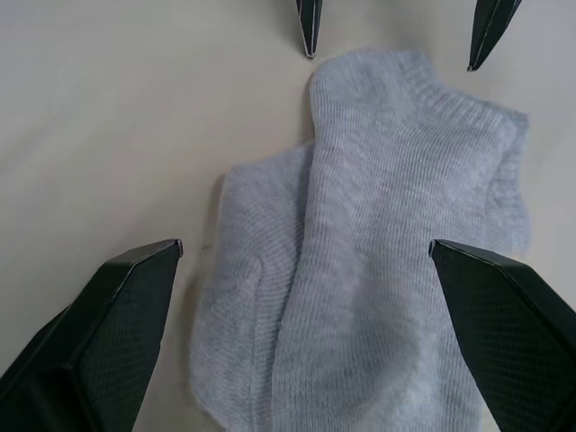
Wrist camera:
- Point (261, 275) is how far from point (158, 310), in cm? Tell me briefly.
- ~3.1 cm
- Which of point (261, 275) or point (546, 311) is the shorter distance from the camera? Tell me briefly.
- Point (546, 311), I think.
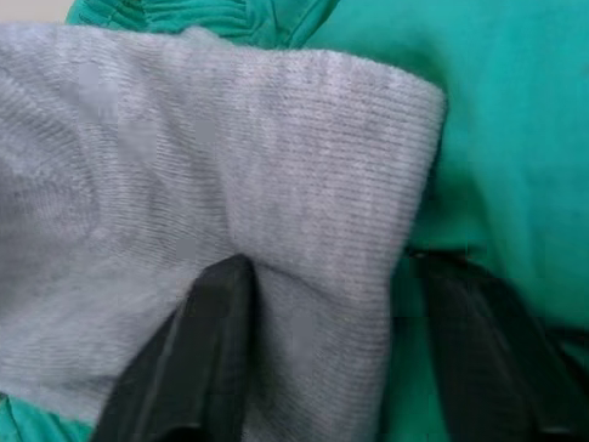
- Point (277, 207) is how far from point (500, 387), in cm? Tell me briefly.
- ~4.5 cm
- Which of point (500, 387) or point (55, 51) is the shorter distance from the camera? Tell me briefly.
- Point (500, 387), I think.
